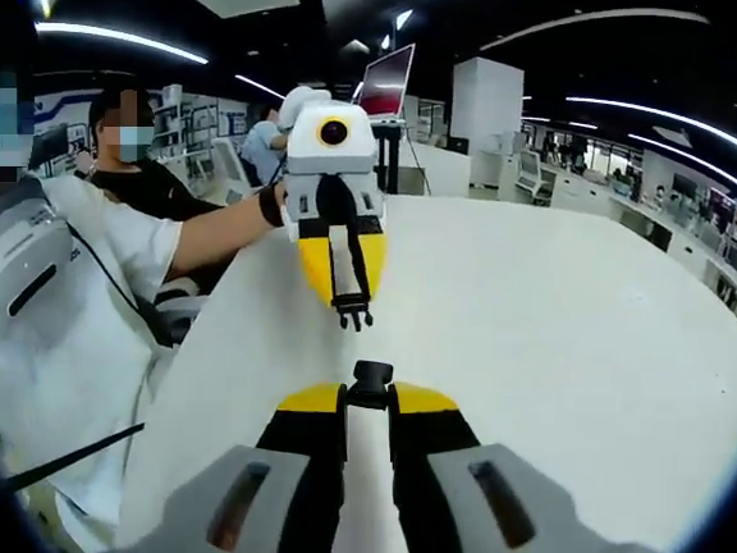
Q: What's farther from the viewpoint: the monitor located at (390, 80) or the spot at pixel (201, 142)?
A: spot at pixel (201, 142)
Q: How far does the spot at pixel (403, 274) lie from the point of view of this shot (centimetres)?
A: 31
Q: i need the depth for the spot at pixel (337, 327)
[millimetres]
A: 225
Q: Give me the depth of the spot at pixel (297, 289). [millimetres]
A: 271
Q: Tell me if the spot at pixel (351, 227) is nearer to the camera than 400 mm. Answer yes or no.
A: Yes
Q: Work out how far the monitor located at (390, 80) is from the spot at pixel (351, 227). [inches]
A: 28
